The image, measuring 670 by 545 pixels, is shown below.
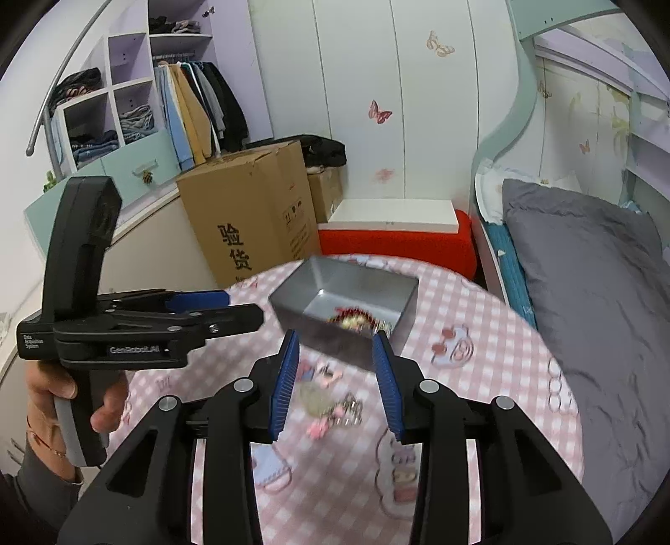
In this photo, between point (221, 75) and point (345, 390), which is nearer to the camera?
point (345, 390)

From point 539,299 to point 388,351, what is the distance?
720 millimetres

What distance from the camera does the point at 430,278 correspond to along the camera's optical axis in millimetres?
358

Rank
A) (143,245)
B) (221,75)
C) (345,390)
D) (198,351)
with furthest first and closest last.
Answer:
(221,75) → (143,245) → (198,351) → (345,390)

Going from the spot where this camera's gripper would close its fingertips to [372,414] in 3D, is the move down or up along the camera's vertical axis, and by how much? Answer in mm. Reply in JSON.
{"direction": "down", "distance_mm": 99}

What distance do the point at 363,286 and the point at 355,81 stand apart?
1218 millimetres

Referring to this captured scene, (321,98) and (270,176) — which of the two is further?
(321,98)

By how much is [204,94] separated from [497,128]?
4.789 ft

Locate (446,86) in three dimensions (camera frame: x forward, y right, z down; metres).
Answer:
(0.924, 0.541, -0.899)

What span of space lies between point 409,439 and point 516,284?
0.83 metres

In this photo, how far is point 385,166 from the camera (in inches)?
51.15

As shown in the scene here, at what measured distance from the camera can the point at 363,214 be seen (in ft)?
4.17

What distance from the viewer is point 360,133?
3.995 feet

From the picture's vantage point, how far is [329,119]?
1210mm

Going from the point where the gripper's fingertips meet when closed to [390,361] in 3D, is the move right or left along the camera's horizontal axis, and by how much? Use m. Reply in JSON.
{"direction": "right", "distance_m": 0.021}

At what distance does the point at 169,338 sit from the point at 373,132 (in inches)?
53.65

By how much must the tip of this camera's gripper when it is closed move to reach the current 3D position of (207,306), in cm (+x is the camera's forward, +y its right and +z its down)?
(7.7, -11.2, -0.7)

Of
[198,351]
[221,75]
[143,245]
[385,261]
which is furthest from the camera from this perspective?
[221,75]

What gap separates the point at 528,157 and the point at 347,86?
1016mm

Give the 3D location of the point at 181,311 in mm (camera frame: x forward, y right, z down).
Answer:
(191, -129, 32)

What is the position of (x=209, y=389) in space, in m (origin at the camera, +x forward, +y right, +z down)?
(0.260, -0.148, 0.137)

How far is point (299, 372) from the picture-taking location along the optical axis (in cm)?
27.2

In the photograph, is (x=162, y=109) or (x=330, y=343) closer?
(x=330, y=343)

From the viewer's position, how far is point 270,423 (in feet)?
0.21

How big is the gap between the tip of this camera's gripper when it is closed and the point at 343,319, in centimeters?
19.1

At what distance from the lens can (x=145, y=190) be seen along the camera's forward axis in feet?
2.71

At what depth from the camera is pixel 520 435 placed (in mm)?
49
